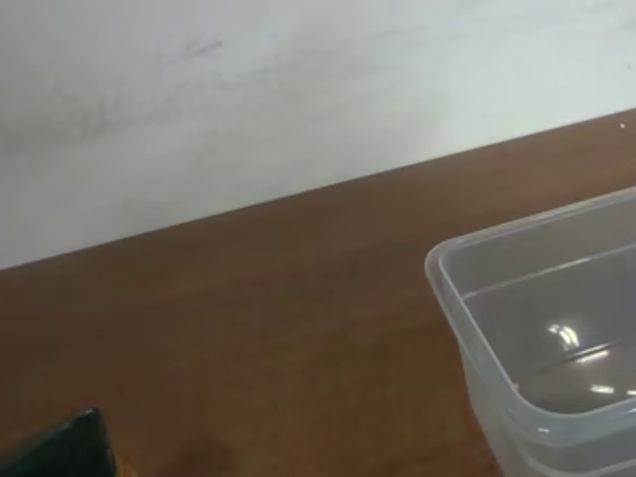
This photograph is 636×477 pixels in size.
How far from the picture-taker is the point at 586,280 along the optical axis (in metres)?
0.30

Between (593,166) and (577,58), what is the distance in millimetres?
143

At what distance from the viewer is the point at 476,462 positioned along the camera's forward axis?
0.924 ft

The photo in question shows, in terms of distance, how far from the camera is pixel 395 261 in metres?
0.47

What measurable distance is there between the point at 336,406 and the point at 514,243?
145 mm

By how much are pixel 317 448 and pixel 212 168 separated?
0.36m

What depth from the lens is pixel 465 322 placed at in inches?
9.01

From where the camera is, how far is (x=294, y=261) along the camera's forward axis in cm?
50.7

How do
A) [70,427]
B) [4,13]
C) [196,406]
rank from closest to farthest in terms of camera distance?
[70,427]
[196,406]
[4,13]

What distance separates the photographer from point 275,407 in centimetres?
35.5

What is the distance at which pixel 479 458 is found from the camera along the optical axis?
0.28 metres

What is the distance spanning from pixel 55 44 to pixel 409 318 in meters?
0.41

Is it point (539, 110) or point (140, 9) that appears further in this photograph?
point (539, 110)

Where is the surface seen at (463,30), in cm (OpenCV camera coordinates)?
(15.0, -21.3, 56.4)

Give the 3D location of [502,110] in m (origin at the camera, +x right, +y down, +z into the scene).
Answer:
(0.204, -0.141, 0.607)

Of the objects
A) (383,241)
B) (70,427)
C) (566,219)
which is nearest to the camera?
(70,427)

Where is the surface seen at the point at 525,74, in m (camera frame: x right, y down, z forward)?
(0.224, -0.178, 0.590)

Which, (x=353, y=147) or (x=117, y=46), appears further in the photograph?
(x=353, y=147)

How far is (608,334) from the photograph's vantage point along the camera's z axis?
12.65 inches

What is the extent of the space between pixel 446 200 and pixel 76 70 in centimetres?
36.7

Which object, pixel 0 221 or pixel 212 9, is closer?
pixel 212 9

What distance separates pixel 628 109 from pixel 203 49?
473 mm

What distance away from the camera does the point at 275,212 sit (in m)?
0.61
